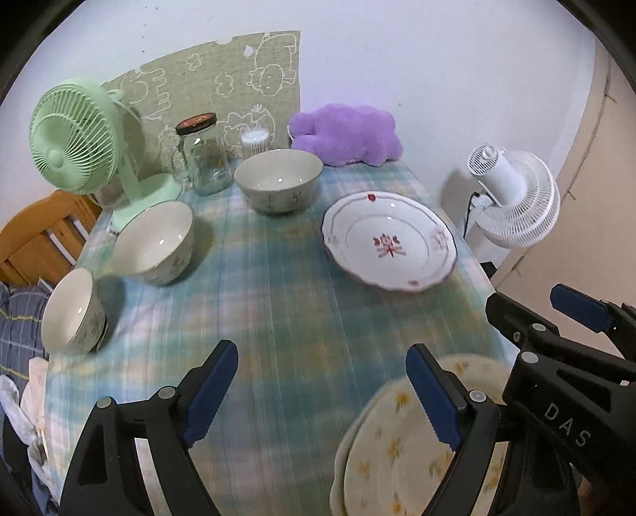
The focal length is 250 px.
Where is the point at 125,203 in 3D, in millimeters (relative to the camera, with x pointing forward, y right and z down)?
(358, -392, -146)

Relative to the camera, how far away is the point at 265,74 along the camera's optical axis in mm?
335

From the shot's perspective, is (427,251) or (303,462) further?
(427,251)

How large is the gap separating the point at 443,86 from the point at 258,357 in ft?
2.13

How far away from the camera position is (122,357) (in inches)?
8.39

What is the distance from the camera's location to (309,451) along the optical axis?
0.18m

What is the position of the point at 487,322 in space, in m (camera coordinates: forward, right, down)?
(0.250, 0.207, 0.057)

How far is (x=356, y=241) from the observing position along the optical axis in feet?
1.03

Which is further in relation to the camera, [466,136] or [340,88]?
[466,136]

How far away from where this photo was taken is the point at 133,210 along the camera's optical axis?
0.35 m

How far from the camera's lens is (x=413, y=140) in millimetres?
509

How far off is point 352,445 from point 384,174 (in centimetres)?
43.4

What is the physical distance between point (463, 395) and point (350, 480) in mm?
129

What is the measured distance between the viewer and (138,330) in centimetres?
23.6

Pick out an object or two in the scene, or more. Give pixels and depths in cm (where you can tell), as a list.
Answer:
- small bowl (72, 312)
- fluffy purple cushion (346, 133): 39.2 cm
- glass jar (203, 155)
- large bowl (278, 185)
- green fan (76, 137)

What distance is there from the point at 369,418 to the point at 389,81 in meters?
0.57

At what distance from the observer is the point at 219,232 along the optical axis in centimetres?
33.2

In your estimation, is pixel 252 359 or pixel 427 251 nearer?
pixel 252 359
